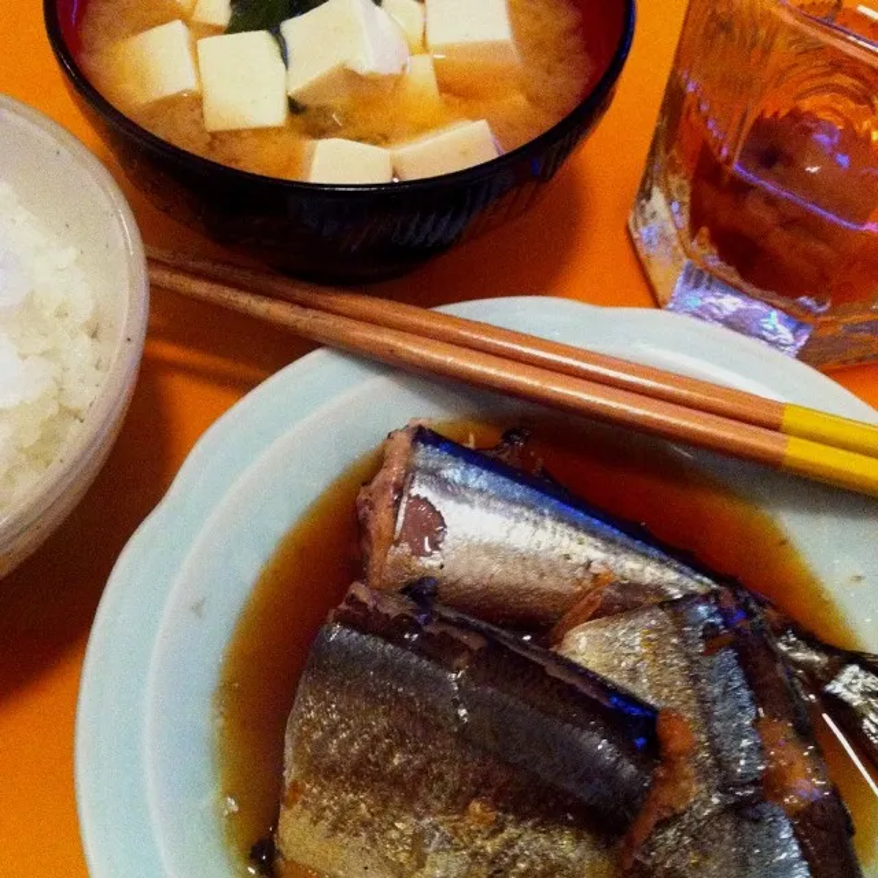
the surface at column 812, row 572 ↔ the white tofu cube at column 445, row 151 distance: 10.9 cm.
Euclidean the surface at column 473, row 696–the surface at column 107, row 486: 9.6 cm.
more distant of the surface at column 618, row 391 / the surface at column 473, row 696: The surface at column 618, row 391.
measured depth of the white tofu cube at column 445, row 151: 27.3 cm.
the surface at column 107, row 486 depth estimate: 28.1 cm.
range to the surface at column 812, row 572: 27.4 cm.
